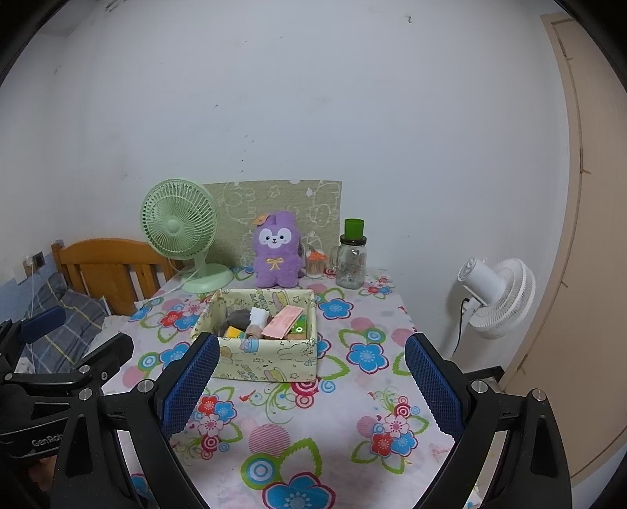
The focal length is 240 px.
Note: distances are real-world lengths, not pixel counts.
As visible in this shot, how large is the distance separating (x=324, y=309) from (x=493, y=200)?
72.7 centimetres

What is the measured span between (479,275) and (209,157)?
90.6 cm

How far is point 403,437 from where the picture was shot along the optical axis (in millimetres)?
264

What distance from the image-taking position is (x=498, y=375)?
1014 mm

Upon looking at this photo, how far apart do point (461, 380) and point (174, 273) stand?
2.938 ft

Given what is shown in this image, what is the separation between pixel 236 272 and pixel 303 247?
23.3cm

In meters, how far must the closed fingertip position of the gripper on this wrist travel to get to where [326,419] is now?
0.257

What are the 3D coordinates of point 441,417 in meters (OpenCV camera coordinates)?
(0.050, 0.057, 0.069)

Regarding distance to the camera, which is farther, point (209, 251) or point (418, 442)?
point (209, 251)

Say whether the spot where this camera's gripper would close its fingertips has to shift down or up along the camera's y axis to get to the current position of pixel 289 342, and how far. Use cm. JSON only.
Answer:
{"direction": "down", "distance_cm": 6.9}

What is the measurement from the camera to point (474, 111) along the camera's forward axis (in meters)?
0.548

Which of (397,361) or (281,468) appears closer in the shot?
(281,468)

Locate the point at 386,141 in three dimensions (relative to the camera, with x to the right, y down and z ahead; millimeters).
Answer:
(224, -377, 626)

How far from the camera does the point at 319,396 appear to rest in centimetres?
34.6

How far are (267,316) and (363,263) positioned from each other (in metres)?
0.314

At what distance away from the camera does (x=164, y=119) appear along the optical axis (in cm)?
58.6

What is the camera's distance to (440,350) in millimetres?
945

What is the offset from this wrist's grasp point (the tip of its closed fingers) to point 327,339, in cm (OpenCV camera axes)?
(3.1, 10.8, 34.7)

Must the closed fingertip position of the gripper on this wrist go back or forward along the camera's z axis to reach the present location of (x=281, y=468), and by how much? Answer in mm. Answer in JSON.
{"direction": "forward", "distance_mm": 99}

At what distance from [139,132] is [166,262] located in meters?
0.501

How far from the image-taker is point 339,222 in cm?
73.5

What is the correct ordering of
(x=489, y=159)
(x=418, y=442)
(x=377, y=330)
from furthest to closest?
(x=489, y=159) > (x=377, y=330) > (x=418, y=442)

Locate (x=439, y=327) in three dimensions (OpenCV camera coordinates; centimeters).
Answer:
(53.8, 25.1, 89.0)

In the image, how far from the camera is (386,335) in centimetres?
48.3

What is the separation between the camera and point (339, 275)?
668 mm

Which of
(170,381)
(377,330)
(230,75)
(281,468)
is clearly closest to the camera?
(170,381)
